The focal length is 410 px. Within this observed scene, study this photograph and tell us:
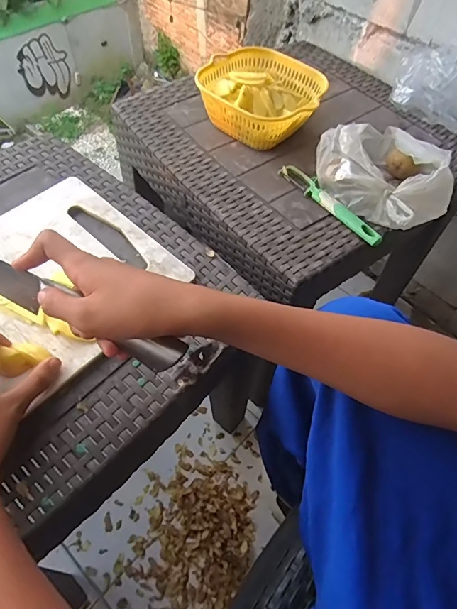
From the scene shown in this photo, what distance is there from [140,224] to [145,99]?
0.924 feet

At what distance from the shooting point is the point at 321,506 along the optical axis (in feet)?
1.230

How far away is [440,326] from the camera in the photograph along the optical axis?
39.41 inches

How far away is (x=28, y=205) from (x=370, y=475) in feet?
1.597

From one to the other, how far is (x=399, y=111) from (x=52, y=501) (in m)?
0.752

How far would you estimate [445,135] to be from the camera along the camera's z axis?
663mm

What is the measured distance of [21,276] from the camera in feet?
1.124

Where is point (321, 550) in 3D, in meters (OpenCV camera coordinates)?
(0.086, 0.228, 0.377)

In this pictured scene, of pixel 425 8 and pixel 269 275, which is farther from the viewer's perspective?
pixel 425 8

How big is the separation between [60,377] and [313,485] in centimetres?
26.2

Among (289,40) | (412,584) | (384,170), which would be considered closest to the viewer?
(412,584)

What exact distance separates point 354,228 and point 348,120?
0.872ft

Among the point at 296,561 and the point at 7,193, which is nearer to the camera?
the point at 296,561

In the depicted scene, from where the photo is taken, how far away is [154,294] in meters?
0.291

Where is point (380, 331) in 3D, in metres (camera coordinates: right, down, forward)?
(0.113, 0.020, 0.304)

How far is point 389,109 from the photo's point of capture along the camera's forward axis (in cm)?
69.8

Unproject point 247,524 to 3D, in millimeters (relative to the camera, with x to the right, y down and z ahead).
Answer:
(34, 399, 737)

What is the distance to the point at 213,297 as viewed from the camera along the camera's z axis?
29.7 cm

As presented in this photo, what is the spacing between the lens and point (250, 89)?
57.9 centimetres

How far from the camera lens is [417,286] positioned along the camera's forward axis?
3.287 feet

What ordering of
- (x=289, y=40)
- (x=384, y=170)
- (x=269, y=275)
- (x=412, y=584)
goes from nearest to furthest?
1. (x=412, y=584)
2. (x=269, y=275)
3. (x=384, y=170)
4. (x=289, y=40)

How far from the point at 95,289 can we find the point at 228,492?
1.962 feet

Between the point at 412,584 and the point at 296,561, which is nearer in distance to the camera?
the point at 412,584
